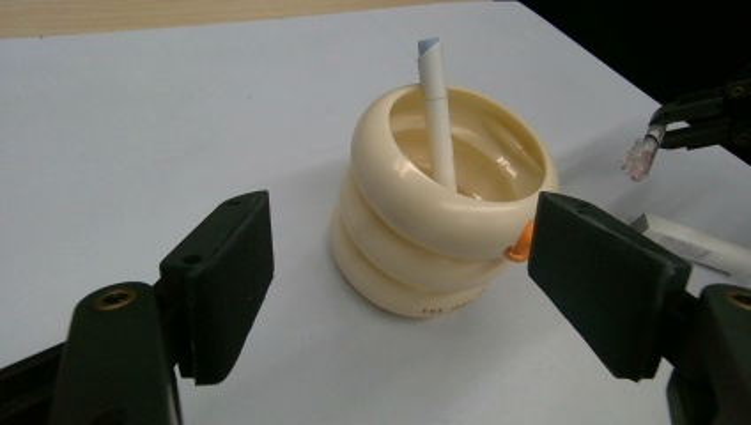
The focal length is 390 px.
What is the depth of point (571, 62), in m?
0.502
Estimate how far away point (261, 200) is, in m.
0.095
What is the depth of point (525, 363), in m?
0.225
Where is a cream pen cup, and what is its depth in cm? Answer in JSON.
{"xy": [424, 234], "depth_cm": 16.0}
